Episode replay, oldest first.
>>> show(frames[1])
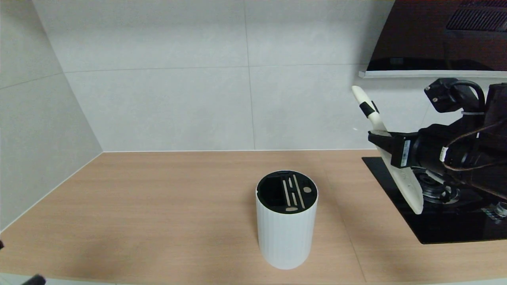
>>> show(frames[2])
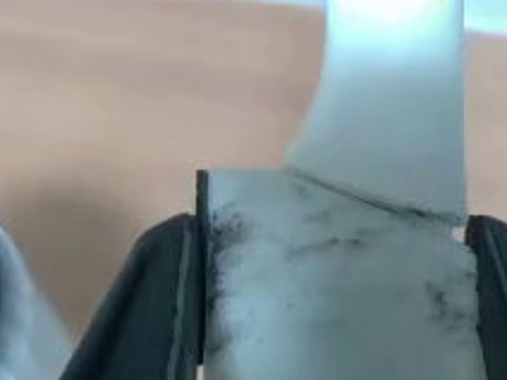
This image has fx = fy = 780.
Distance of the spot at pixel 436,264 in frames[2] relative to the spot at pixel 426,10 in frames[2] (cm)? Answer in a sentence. The vector from the spot at pixel 426,10 in frames[2] to the spot at pixel 436,264 in frames[2] has a length of 4.5 cm.
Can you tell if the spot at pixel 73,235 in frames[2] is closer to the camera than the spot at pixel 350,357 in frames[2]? nope
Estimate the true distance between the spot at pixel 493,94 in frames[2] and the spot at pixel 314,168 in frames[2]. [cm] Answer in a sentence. The Euclidean distance from the spot at pixel 493,94 in frames[2] to the spot at pixel 314,168 in frames[2] measures 53.5 cm.
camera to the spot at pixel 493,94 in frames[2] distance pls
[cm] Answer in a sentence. Along the camera's viewing axis, the spot at pixel 493,94 in frames[2] is 63.2 cm out.
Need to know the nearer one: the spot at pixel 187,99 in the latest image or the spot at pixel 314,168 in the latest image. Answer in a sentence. Of the two, the spot at pixel 187,99 in the latest image and the spot at pixel 314,168 in the latest image, the one nearest the camera is the spot at pixel 314,168 in the latest image.
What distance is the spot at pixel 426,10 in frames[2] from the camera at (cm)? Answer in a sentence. The spot at pixel 426,10 in frames[2] sits 14.0 cm from the camera.
